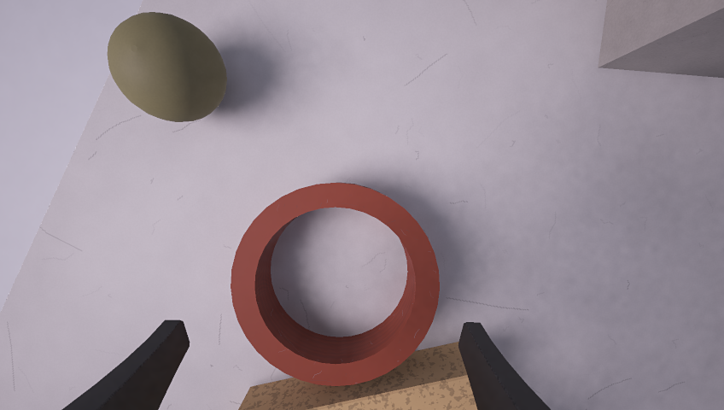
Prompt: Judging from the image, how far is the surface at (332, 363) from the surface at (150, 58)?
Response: 15.0 cm.

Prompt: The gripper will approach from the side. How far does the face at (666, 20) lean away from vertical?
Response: 0 degrees.

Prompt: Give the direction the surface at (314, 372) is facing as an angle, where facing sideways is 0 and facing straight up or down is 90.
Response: 90 degrees.

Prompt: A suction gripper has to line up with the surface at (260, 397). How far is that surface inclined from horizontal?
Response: 90 degrees.

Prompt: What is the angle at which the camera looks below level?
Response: 85 degrees.

